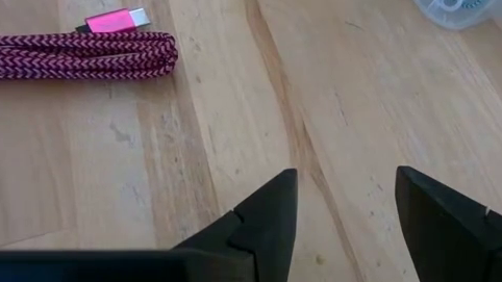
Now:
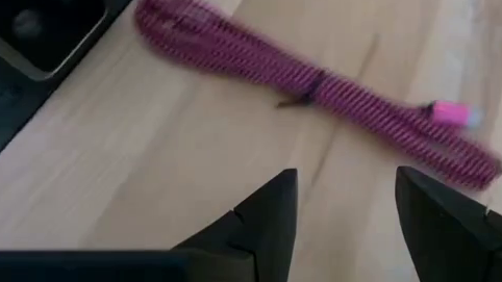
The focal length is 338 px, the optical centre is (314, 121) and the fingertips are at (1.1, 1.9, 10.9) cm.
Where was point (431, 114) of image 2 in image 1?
[92, 31]
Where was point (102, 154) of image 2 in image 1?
out of view
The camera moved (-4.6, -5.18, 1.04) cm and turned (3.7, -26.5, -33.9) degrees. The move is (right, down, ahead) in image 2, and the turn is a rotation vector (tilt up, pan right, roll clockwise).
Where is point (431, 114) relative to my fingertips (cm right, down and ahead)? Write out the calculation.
In image 1: (92, 31)
Lens distortion: small
With the camera's turn undone = (92, 31) rotated by (-3.7, 26.5, 33.9) degrees = (334, 12)
Shift in y = 12 − 114 = -102 px
Pixels from centre = 12 − 121 = -109 px
Depth = (focal length × move down − pixels from centre × move ahead) ÷ shift = (338 × (-5.18) − (-109) × 1.04) ÷ (-102) = (-1750.84 − (-113.36)) ÷ (-102) = -1637.48 ÷ (-102) = 16.1 cm
Right of the camera = (x − centre x) × depth ÷ focal length = (431 − 314) × 16.1 ÷ 338 = 5.6 cm
Down from the camera = (y − centre y) × depth ÷ focal length = (114 − 121) × 16.1 ÷ 338 = -0.3 cm
From the fingertips = (right, down, depth) − fingertips = (5.6, -0.3, 16.1) − (1.1, 1.9, 10.9) = (4.5, -2.2, 5.2) cm
If I closed now, would that point be between the fingertips? no
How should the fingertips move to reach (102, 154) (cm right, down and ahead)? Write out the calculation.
In image 1: out of view, so can't triangulate
Depth ≈ 13.1 cm
Right of the camera = (x − centre x) × depth ÷ focal length = (102 − 314) × 13.1 ÷ 338 = -8.2 cm
Down from the camera = (y − centre y) × depth ÷ focal length = (154 − 121) × 13.1 ÷ 338 = 1.3 cm
From the fingertips = (right, down, depth) − fingertips = (-8.2, 1.3, 13.1) − (1.1, 1.9, 10.9) = (-9.3, -0.6, 2.2) cm
If I closed now, would that point be between the fingertips? no
